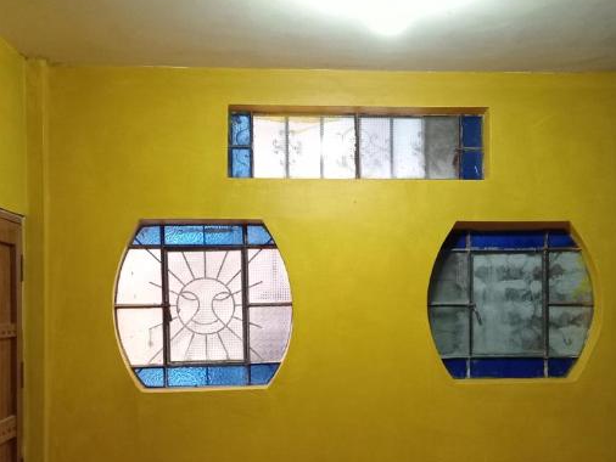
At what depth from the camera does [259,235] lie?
4.62m

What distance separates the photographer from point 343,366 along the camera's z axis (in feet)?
14.5

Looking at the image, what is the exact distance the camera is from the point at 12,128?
13.8ft

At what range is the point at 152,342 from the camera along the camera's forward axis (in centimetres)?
456

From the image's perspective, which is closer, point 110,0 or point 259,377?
point 110,0

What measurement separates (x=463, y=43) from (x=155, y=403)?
2399mm

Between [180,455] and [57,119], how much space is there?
1873 millimetres

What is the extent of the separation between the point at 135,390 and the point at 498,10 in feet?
8.43

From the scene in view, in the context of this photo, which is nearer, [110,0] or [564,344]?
[110,0]

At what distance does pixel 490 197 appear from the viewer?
4541 millimetres

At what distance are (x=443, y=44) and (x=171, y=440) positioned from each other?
8.02 ft

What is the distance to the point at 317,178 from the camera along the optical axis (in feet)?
14.9

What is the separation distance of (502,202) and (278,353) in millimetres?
1474

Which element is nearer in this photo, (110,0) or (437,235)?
(110,0)

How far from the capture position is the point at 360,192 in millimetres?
4510

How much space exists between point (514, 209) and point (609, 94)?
827 mm

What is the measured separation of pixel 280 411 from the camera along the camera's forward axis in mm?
4376

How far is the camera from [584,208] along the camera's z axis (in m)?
4.57

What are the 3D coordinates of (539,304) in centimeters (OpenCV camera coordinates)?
(130, 42, 464)

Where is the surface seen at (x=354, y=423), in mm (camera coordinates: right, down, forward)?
(252, 1037, 4397)

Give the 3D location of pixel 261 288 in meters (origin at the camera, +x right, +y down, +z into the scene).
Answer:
(-0.26, 0.32, 4.60)
